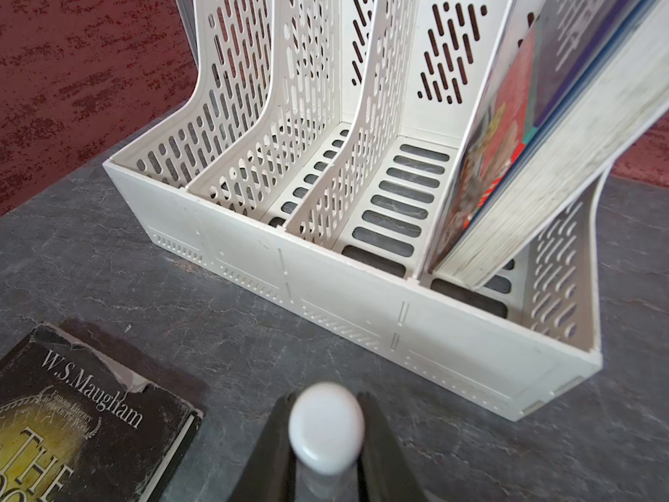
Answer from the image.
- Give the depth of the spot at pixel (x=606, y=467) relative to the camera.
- Somewhere near 18.8 cm.
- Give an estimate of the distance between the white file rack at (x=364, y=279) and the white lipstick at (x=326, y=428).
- 9.9 cm
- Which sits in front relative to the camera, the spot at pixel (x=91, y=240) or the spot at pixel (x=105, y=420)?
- The spot at pixel (x=105, y=420) is in front.
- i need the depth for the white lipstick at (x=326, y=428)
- Looks like 7.3 cm.
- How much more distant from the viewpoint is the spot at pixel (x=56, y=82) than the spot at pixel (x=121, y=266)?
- The gap is 9.0 cm.
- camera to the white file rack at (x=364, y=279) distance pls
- About 16.7 cm from the camera.
